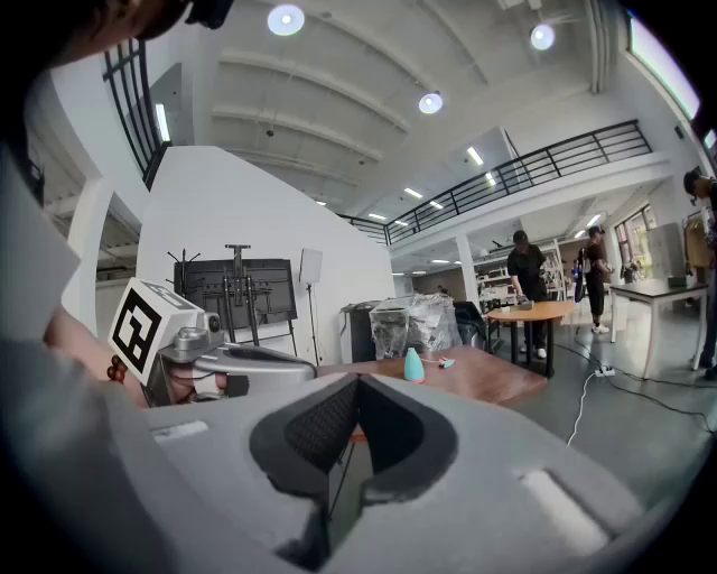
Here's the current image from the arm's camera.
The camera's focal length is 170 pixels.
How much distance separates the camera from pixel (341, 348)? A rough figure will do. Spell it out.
two hundred thirteen centimetres
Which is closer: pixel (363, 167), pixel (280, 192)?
pixel (280, 192)
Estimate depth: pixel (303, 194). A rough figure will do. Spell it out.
two hundred twenty-one centimetres
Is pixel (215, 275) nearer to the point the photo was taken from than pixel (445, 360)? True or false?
false
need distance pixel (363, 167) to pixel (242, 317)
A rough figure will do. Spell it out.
five hundred eighteen centimetres
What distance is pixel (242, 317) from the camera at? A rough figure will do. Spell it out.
one hundred thirty-six centimetres
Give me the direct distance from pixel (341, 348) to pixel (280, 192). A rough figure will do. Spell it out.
two hundred twenty-two centimetres
